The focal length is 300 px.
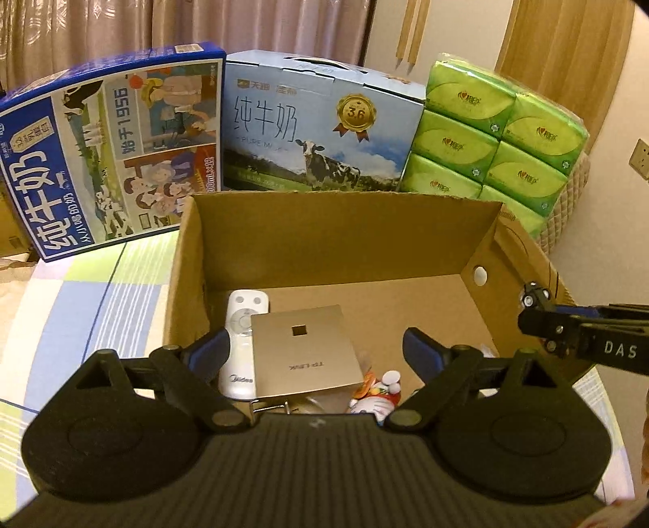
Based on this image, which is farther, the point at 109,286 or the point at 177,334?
the point at 109,286

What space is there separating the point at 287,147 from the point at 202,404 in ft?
1.176

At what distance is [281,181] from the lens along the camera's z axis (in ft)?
1.357

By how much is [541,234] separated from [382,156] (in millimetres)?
659

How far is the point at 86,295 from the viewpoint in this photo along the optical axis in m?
0.279

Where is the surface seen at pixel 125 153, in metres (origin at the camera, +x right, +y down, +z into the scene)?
(-0.206, -0.112, 0.265)

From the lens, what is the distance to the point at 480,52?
0.461 metres

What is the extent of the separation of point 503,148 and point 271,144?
0.340 meters

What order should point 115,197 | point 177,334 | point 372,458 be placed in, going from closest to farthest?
1. point 372,458
2. point 177,334
3. point 115,197

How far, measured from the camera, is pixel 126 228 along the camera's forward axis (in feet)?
1.085

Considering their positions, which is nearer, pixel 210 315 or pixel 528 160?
pixel 210 315

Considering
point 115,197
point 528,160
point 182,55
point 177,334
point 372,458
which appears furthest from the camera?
point 528,160

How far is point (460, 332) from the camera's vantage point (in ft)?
1.077

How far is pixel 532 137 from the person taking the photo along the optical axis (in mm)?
335

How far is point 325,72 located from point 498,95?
24.9cm

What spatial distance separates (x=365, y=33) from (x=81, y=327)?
131.5 cm

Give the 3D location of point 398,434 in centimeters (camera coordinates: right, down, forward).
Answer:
(1.7, 3.7, 5.4)

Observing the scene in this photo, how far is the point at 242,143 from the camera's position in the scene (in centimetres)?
39.1

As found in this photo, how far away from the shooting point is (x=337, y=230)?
0.283m

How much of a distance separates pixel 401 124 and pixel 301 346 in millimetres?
255

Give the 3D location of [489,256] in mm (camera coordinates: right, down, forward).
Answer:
(212, -2, 331)

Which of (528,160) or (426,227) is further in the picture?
(528,160)

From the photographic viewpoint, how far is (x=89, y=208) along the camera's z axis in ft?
0.926
